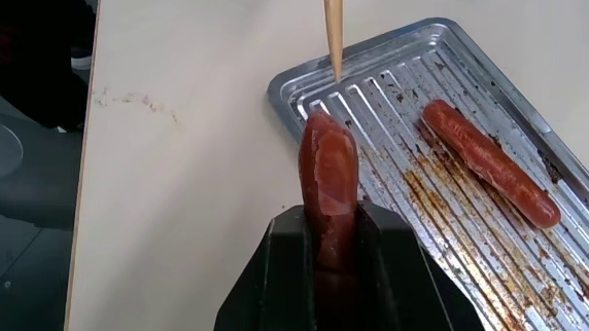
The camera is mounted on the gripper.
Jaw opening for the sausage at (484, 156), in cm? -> 1.7 cm, roughly.
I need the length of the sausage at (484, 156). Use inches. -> Estimated 3.6 in.
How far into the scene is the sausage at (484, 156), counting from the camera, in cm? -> I'd estimate 21.8 cm.
